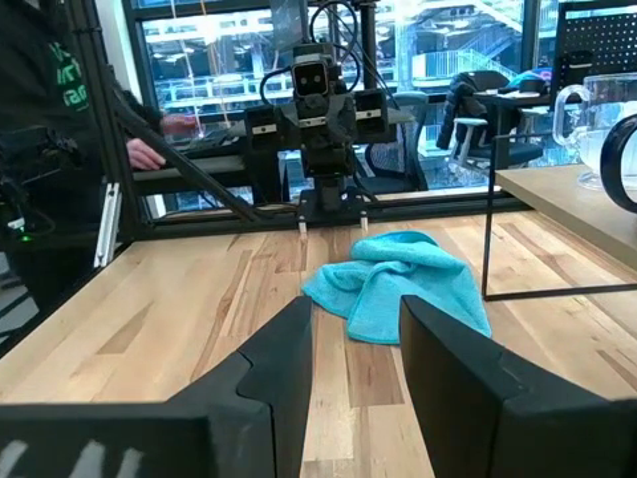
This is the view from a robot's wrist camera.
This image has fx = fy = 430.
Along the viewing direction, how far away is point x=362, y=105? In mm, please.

580 millimetres.

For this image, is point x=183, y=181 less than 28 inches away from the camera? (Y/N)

N.

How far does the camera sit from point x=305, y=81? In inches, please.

22.7 inches.

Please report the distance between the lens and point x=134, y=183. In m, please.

0.780 metres.

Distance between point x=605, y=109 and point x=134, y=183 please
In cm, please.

72.1 centimetres.

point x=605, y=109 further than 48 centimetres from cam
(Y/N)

N.

